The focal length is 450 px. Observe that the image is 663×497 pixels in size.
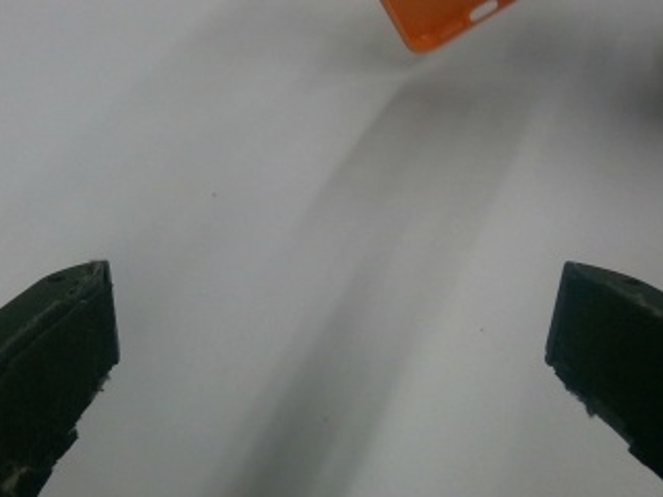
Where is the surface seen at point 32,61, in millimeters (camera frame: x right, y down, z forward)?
(-154, -97, 218)

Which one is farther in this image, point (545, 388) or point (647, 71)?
point (647, 71)

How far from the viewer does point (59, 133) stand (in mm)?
200

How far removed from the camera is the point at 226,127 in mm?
216

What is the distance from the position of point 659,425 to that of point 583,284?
24 mm

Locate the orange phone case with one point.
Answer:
(446, 21)

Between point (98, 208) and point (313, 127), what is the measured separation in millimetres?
108

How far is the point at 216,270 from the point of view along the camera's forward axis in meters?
0.18

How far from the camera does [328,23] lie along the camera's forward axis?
0.26 meters

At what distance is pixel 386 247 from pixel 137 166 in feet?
0.39

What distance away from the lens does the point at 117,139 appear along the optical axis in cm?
20.3

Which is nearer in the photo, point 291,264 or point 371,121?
point 291,264

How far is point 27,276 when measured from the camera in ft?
0.55

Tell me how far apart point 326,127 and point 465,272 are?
3.80 inches

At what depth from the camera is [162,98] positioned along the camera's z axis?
0.22 metres

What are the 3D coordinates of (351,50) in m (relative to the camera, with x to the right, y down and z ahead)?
(0.011, -0.111, 0.254)

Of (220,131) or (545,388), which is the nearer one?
(545,388)

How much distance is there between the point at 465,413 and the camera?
0.563 feet
